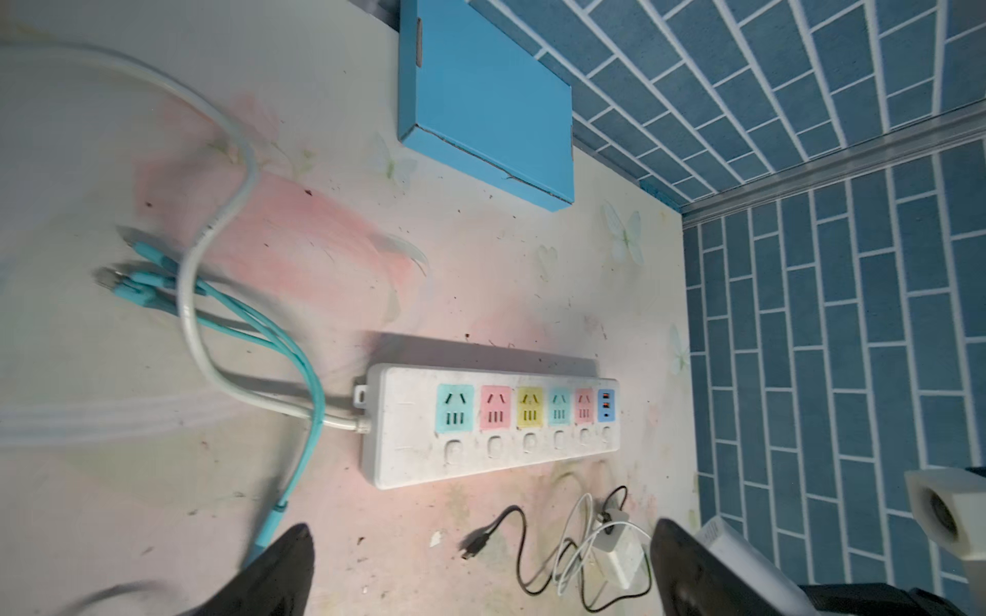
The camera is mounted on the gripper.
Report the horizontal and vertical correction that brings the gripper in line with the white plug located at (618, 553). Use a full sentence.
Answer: Aiming the tool tip at the white plug located at (618, 553) without moving forward requires 15.0 centimeters right and 28.8 centimeters down.
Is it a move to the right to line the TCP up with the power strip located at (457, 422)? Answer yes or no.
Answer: no
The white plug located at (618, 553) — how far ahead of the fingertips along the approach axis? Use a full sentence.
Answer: Along the gripper's pointing direction, the white plug located at (618, 553) lies ahead of the fingertips by 17.3 centimeters.
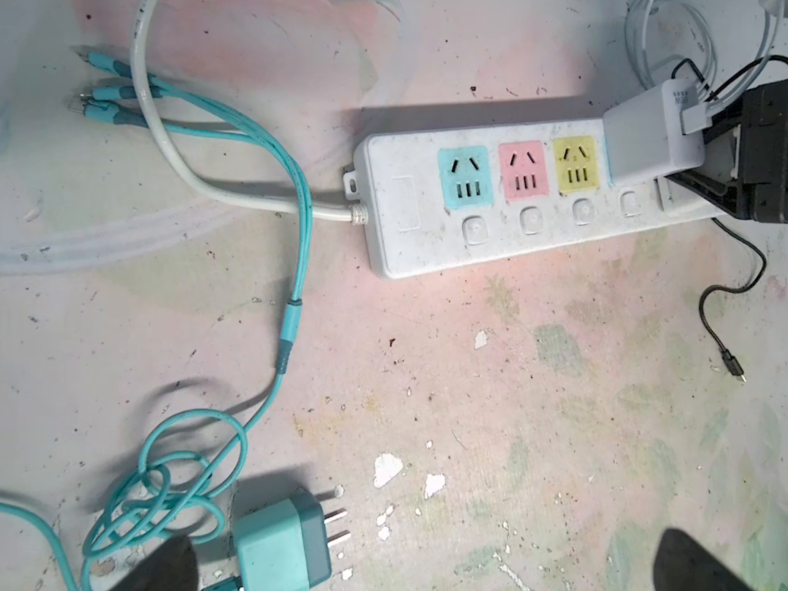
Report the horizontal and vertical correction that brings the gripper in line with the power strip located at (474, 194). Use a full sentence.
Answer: Aiming the tool tip at the power strip without moving forward requires 3.0 centimeters right and 0.1 centimeters up.
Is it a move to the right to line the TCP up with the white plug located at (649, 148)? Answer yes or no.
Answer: yes
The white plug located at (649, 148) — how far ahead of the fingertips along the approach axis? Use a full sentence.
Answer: Along the gripper's pointing direction, the white plug located at (649, 148) lies ahead of the fingertips by 22.3 centimeters.
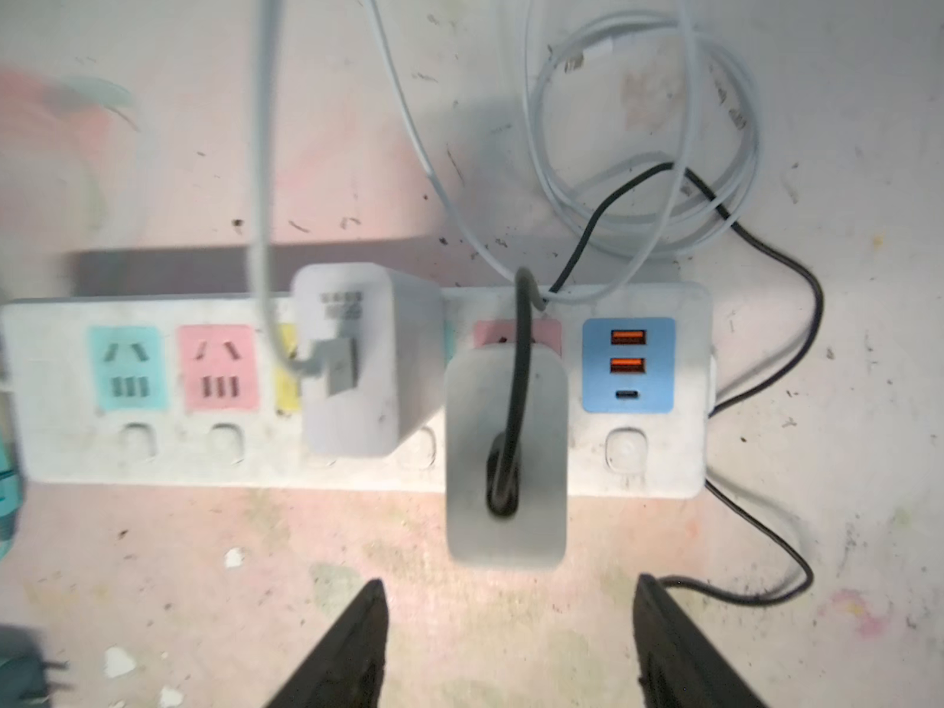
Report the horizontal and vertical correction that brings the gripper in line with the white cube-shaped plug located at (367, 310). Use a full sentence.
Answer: Aiming the tool tip at the white cube-shaped plug located at (367, 310) without moving forward requires 3.7 centimeters left and 5.2 centimeters up.
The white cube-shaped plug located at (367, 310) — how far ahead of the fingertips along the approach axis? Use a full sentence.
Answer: Along the gripper's pointing direction, the white cube-shaped plug located at (367, 310) lies ahead of the fingertips by 3.9 centimeters.
